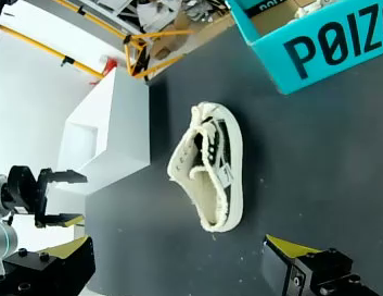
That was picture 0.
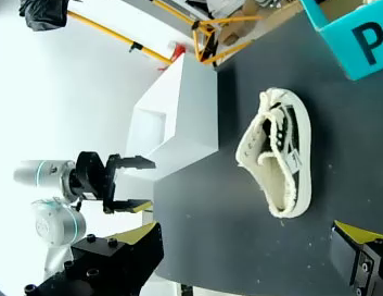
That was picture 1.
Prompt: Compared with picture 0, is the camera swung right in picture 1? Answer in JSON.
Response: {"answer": "no"}

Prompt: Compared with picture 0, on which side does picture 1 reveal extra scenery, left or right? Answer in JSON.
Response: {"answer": "left"}

